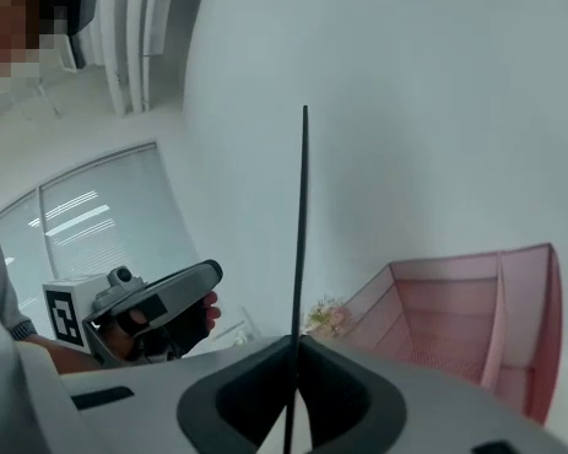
**Question:** Say how far the point at (389, 178) is from the point at (368, 260). Give it in mm.
**Answer:** about 203 mm

**Question:** For this image, is the camera closer to the point at (368, 260) or not, when compared with the point at (445, 295)? (yes/no)
**Answer:** no

**Question:** Give the depth of the point at (342, 144) relative to the camera. Give it in mm.
**Answer:** about 386 mm

**Question:** delta depth the point at (368, 180) vs the point at (374, 128) in mm?
**Answer:** about 51 mm

